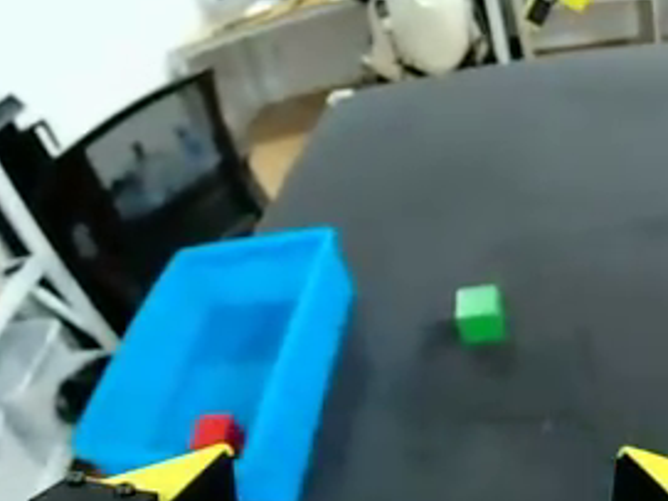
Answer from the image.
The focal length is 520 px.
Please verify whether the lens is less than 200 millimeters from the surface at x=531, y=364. no
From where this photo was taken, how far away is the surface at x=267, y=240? 458 millimeters
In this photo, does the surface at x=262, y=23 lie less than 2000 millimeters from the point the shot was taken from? no
